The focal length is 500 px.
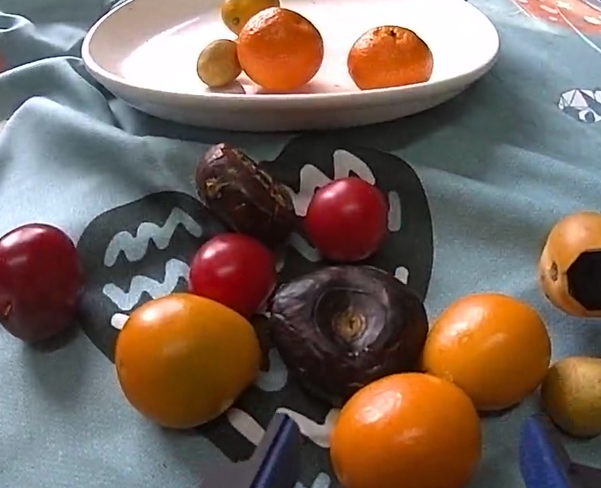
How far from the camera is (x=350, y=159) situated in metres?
0.209

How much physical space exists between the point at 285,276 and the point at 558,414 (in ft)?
0.348

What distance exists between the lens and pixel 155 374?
0.126 metres

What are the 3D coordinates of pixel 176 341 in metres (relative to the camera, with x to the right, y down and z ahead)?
(-0.034, 0.025, 0.129)

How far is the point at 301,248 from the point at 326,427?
7.5cm

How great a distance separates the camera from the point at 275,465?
9.4 cm

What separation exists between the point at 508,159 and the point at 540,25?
22.3cm

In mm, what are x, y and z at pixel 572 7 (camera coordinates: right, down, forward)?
(253, -244, 402)

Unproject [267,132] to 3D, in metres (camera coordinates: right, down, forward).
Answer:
(-0.016, -0.050, 0.224)

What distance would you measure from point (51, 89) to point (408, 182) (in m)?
0.220

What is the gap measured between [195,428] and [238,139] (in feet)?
0.421

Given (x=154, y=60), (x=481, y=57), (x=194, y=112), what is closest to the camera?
(x=194, y=112)

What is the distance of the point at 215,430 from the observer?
142 millimetres

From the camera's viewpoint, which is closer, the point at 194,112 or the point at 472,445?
the point at 472,445

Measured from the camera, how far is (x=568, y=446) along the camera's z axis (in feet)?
0.429

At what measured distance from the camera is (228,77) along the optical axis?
0.859ft

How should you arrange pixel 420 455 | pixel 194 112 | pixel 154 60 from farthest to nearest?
pixel 154 60 → pixel 194 112 → pixel 420 455

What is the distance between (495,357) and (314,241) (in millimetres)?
78

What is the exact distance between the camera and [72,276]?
0.530 feet

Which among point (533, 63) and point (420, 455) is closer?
point (420, 455)

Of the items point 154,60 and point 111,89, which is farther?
point 154,60

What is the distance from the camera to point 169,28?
32.8 centimetres

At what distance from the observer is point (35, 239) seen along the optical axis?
0.509ft
